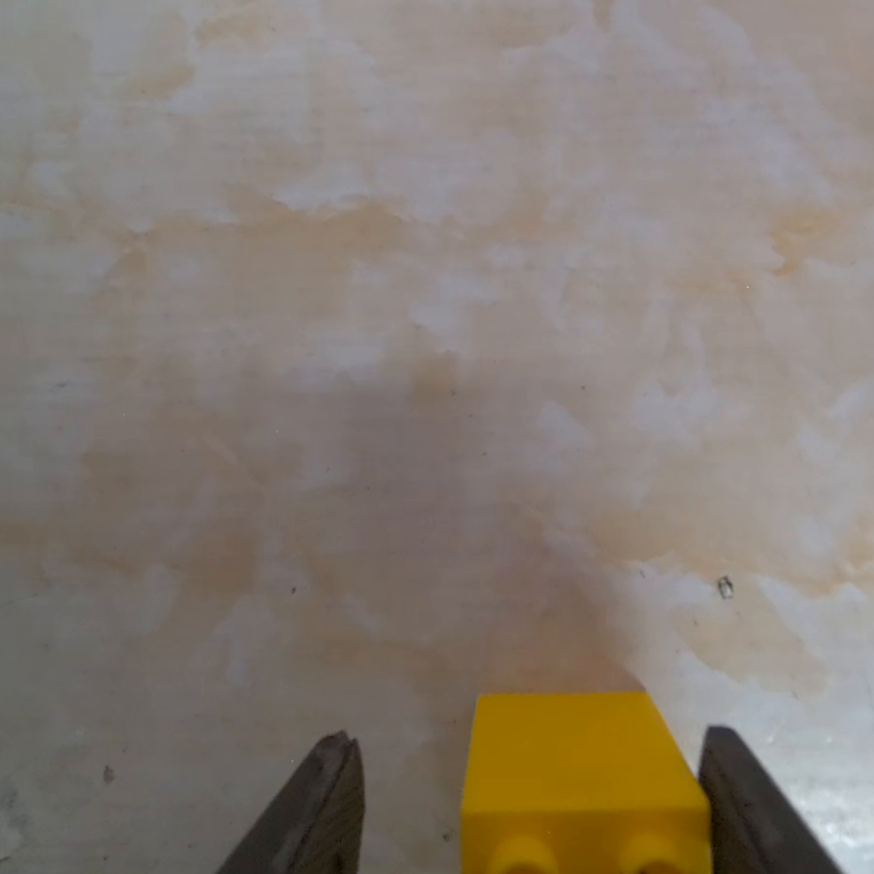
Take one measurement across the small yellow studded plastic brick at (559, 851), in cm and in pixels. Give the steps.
Actual size ~ 2.9 cm
Edges: (462, 851), (708, 851)
Apparent size = 708 - 462 = 246 px
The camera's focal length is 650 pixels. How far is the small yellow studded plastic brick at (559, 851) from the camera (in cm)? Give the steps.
Depth = focal length * actual size / apparent size = 650 * 2.9 / 246 = 7.7 cm
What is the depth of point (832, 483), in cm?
12.2
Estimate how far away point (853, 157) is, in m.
0.125
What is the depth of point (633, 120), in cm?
12.5
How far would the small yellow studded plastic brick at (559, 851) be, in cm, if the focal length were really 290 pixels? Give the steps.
Depth = focal length * actual size / apparent size = 290 * 2.9 / 246 = 3.4 cm
